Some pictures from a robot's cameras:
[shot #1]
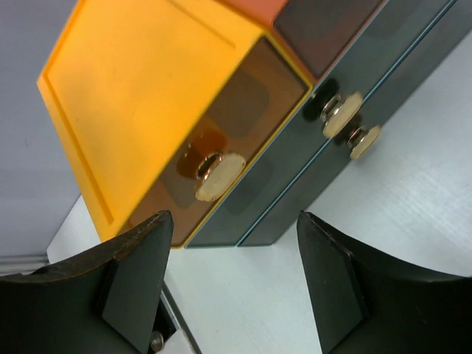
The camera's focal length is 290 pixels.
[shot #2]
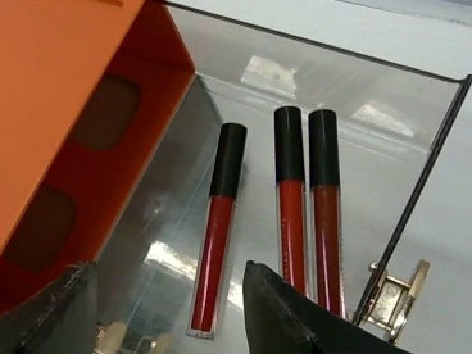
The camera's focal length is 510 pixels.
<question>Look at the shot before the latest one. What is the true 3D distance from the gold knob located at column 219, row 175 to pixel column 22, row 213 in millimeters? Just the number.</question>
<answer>616</answer>
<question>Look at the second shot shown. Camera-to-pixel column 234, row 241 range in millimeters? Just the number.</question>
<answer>416</answer>
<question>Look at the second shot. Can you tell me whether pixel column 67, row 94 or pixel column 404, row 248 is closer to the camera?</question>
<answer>pixel column 67, row 94</answer>
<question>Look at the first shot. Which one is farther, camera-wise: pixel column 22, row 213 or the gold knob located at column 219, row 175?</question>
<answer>pixel column 22, row 213</answer>
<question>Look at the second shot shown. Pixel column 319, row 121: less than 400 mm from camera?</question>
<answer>yes</answer>
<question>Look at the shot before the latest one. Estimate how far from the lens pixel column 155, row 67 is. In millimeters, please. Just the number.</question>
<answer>198</answer>
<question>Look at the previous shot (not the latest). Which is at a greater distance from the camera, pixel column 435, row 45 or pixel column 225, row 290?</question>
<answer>pixel column 225, row 290</answer>
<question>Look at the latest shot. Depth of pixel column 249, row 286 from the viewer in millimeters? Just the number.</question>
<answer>133</answer>
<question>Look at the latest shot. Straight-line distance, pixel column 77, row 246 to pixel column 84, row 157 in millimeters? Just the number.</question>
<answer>51</answer>
